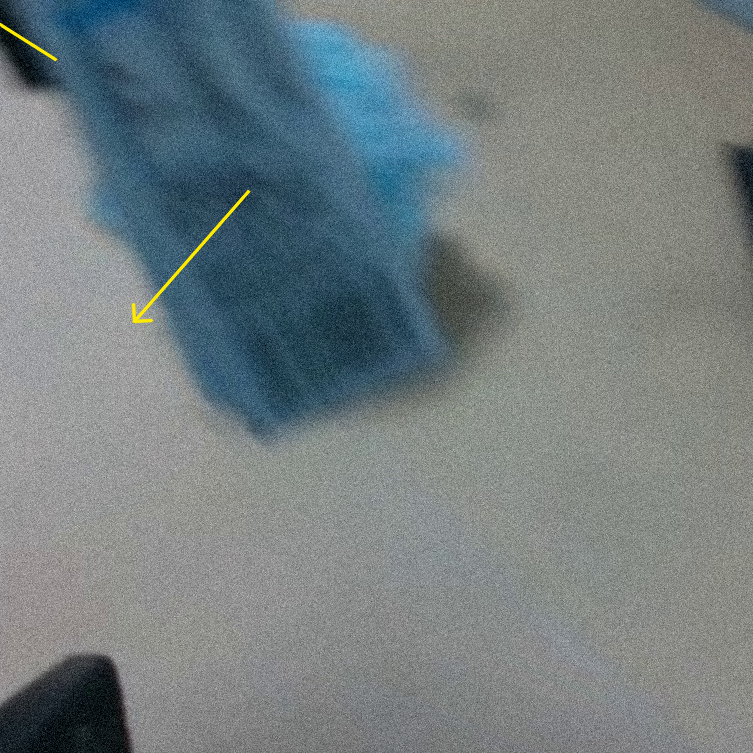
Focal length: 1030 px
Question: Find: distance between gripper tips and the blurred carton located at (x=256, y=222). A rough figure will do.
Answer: 4 inches

